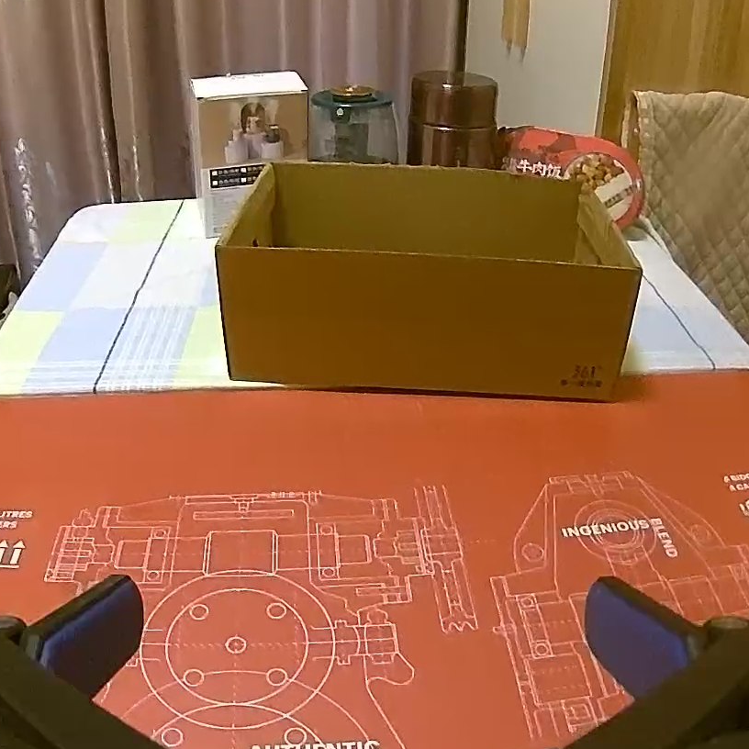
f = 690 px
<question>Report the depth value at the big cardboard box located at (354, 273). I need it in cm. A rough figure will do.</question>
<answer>Approximately 51 cm.</answer>
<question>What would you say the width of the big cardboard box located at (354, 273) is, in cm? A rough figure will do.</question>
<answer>Best guess: 33 cm.</answer>
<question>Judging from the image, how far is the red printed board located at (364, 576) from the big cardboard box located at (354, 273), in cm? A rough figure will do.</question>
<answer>23 cm</answer>
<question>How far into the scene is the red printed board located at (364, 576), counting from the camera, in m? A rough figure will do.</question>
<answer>0.42 m, roughly.</answer>
